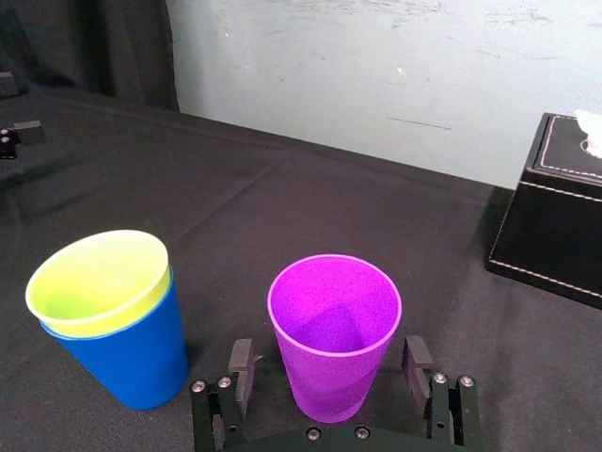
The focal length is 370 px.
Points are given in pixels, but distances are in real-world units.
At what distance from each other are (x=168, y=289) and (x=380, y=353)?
107 mm

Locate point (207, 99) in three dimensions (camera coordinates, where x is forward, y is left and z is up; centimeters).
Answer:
(94.5, 24.9, 33.9)

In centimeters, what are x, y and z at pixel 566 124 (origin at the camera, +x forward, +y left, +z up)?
(30.7, -21.9, 9.0)

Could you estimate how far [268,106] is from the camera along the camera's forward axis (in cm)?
85.4

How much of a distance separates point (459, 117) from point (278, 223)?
44.7 centimetres

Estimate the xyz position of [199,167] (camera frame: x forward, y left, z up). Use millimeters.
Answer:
(464, 131, 81)

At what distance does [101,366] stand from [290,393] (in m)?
0.107

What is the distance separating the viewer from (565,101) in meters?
0.549

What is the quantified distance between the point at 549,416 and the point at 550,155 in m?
0.173

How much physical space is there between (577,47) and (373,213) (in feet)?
1.353

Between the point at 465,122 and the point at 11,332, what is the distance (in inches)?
26.42

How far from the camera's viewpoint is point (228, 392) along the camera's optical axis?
14.7cm

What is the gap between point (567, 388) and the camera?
22.5 cm

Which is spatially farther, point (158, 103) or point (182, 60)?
point (182, 60)

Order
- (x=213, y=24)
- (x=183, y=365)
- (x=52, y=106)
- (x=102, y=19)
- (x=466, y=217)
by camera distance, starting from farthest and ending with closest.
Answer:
(x=213, y=24) > (x=102, y=19) > (x=52, y=106) > (x=466, y=217) > (x=183, y=365)

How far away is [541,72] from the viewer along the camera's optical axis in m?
0.547

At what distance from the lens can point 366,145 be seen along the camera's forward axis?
771 millimetres

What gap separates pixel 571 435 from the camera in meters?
0.203

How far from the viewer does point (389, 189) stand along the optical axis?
1.350 feet

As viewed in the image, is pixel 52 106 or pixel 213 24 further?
pixel 213 24

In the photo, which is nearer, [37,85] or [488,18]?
[488,18]

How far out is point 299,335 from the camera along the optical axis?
22.1cm

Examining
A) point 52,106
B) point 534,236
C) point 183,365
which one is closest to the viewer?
point 183,365
